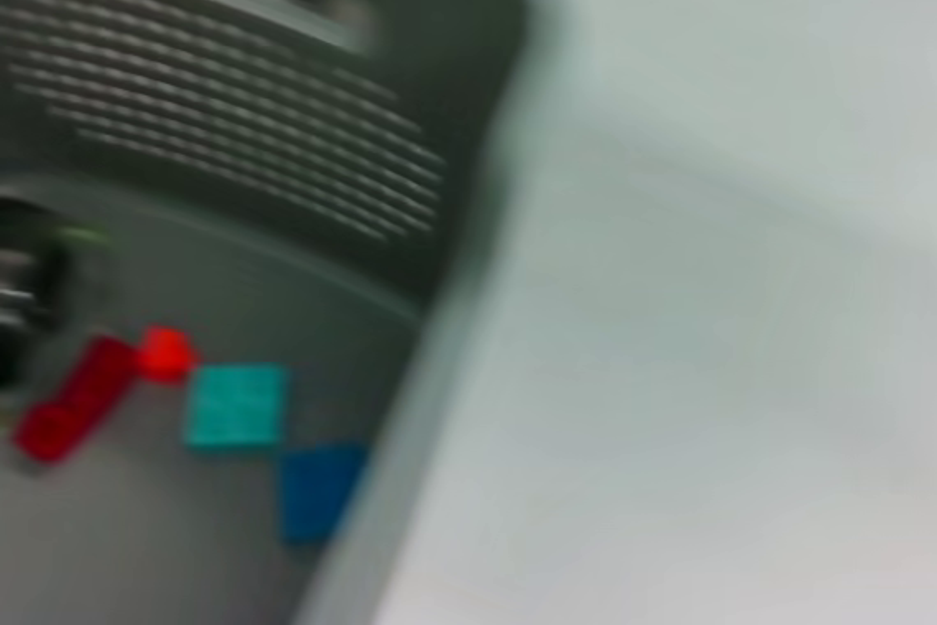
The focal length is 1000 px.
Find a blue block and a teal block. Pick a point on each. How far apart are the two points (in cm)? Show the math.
Blue block: pixel (316, 489), depth ≈ 36.0 cm
Teal block: pixel (235, 405), depth ≈ 37.1 cm
Gap across the image ≈ 4.3 cm
Depth gap = 37.1 - 36.0 = 1.1 cm
Total distance = √(gap across the image² + depth gap²) = √(4.3² + 1.1²) = 4.4 cm
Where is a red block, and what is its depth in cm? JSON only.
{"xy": [74, 400], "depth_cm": 36.6}
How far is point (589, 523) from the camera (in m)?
0.37
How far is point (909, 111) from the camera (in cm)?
51.0
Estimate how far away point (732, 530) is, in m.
0.38
